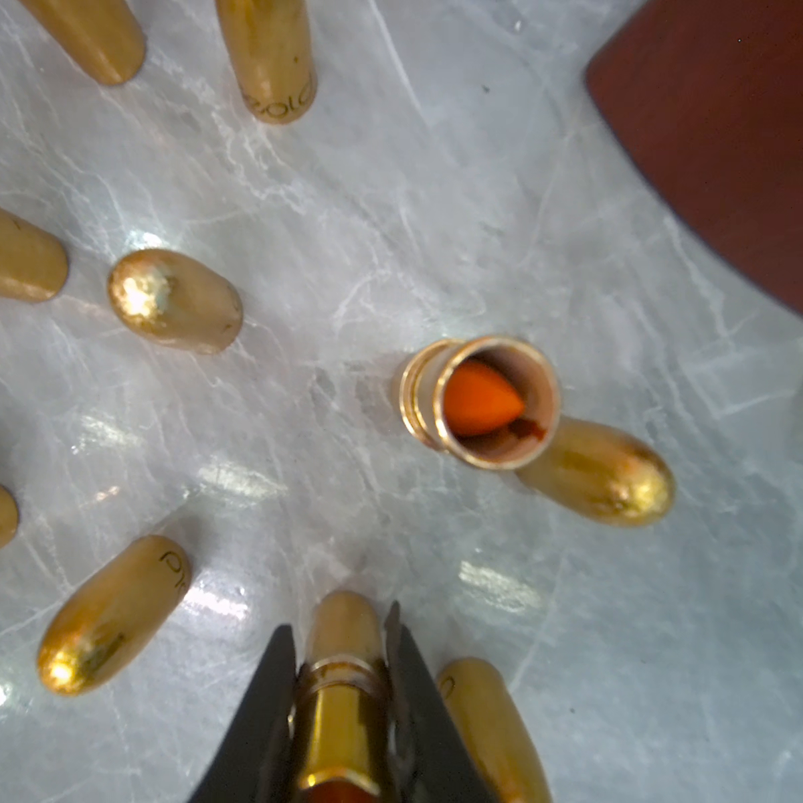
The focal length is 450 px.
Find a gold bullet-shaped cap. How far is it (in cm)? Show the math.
Location: (117, 609)
Endpoints: (81, 585), (143, 647)
Size in the image = sqrt((143 - 81)**2 + (647 - 585)**2) = 88 px
Physical size ~ 1.7 cm
Depth = focal length * physical size / size in the image = 450 * 1.7 / 88 = 8.7 cm
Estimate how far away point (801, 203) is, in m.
0.091
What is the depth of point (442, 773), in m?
0.061
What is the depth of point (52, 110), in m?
0.117
